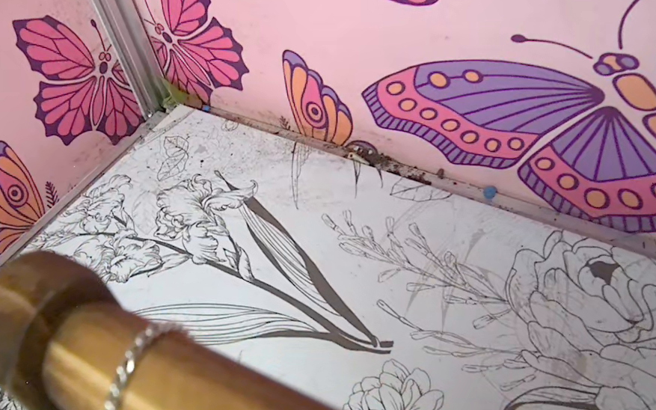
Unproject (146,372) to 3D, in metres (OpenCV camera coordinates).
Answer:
(-0.024, 0.021, 0.063)

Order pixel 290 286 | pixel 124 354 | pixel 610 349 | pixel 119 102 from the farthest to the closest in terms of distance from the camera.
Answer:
1. pixel 119 102
2. pixel 290 286
3. pixel 610 349
4. pixel 124 354

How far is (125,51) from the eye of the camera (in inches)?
21.53

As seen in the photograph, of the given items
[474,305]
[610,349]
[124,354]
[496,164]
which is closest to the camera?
[124,354]

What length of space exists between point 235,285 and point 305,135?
188 mm

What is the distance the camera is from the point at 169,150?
0.506m

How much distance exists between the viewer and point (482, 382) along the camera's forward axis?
0.319m

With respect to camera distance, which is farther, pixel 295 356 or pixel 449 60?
pixel 449 60

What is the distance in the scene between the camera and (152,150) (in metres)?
0.511

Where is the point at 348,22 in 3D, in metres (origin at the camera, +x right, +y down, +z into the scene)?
(0.012, -0.133, 0.406)

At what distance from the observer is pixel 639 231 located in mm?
391

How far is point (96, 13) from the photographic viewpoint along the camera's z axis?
1.722ft

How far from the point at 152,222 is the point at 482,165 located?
10.88 inches

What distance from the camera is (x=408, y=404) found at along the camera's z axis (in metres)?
0.314

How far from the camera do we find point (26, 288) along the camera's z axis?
69mm

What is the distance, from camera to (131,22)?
21.24 inches

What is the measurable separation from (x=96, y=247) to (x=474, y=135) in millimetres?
328

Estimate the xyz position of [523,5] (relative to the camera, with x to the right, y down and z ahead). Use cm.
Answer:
(11.0, -11.1, 33.5)

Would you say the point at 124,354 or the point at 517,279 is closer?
the point at 124,354

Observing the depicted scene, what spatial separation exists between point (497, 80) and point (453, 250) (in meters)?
0.110

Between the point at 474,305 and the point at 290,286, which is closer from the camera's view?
the point at 474,305

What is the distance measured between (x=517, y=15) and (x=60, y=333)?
33.4 cm

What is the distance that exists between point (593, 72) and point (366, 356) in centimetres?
20.6
